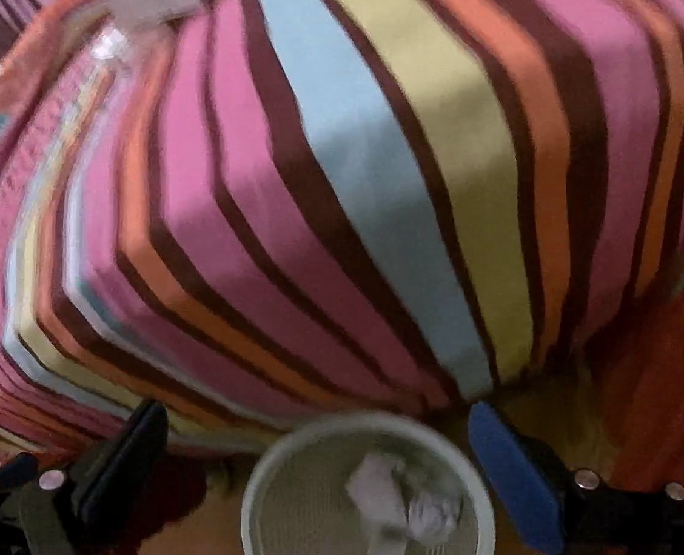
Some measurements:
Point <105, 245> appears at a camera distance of 15.8 cm.
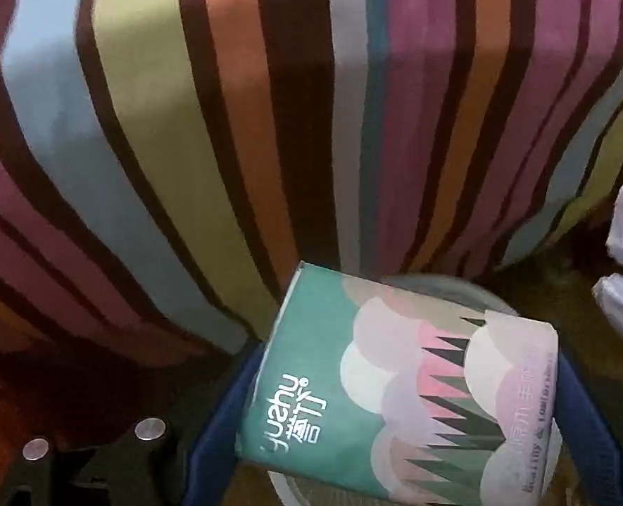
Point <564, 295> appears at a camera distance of 57.6 cm.
